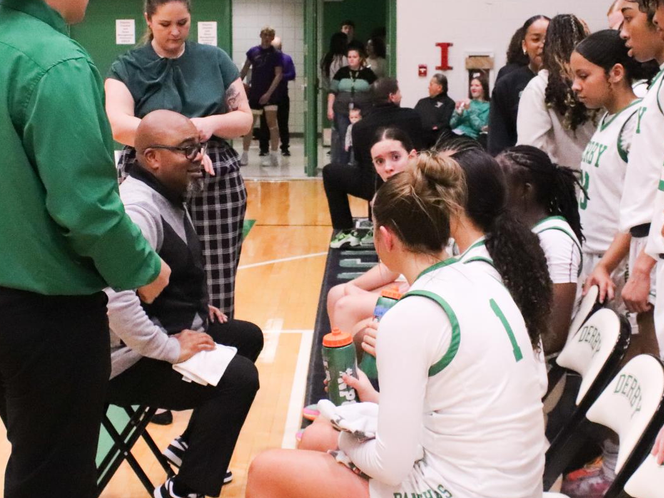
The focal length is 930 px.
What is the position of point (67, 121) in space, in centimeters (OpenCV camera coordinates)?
(-48, -23, 167)

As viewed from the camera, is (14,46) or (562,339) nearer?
(14,46)

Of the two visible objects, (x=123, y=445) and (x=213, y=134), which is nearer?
(x=123, y=445)

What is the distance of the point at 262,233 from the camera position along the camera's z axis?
7578mm

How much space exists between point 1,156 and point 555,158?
106 inches

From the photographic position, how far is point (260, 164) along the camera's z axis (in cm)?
1116

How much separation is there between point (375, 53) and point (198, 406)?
802cm

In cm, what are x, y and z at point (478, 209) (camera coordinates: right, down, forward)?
(36, -10, 226)

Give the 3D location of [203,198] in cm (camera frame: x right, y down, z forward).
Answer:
(-48, -19, 347)

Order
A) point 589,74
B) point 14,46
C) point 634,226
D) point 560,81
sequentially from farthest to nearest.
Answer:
point 560,81
point 589,74
point 634,226
point 14,46

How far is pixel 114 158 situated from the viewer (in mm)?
1792

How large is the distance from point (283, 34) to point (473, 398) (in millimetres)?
9241

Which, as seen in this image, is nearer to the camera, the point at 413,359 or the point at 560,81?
the point at 413,359

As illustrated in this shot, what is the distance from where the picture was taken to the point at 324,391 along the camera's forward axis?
365cm

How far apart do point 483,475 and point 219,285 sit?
73.7 inches

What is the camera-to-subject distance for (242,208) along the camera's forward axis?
3566 millimetres

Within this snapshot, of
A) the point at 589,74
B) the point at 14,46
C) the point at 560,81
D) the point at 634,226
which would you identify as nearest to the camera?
the point at 14,46

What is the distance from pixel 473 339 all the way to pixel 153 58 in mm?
1988

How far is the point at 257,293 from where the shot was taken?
5718 millimetres

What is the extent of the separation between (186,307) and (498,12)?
7.50 meters

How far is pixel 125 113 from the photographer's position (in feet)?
10.9

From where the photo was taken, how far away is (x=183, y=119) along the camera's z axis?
2.71 meters

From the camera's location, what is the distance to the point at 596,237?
3.09 metres
